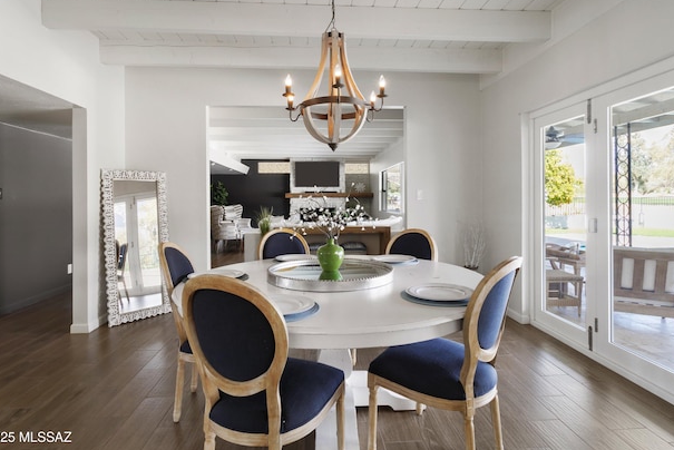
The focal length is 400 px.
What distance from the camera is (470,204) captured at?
4.47 meters

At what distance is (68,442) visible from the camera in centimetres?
192

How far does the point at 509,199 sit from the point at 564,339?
136cm

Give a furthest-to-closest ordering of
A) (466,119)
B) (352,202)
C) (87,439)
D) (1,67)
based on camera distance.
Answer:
(352,202) > (466,119) > (1,67) > (87,439)

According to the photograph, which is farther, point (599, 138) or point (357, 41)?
point (357, 41)

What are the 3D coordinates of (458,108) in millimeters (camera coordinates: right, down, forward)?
(1352, -1298, 4447)

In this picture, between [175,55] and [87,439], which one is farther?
[175,55]

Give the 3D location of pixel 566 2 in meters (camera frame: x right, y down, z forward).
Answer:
(1.76, -1.70, 3.06)

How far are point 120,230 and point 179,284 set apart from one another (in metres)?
2.29

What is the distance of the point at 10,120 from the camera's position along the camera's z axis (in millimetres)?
4073

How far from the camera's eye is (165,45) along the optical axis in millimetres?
3784

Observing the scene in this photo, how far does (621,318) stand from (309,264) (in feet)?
7.16

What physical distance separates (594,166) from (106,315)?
4.45 m

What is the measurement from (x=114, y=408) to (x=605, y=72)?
3752mm

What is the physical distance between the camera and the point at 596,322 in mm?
2948

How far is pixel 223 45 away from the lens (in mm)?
3827

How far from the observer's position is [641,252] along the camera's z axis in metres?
2.62

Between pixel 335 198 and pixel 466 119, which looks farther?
pixel 335 198

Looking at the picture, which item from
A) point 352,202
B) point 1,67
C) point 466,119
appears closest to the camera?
point 1,67

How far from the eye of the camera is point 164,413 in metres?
2.18

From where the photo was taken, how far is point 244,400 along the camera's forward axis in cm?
138

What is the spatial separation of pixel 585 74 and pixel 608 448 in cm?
244

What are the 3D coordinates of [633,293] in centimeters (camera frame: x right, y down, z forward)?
(198, 46, 269)
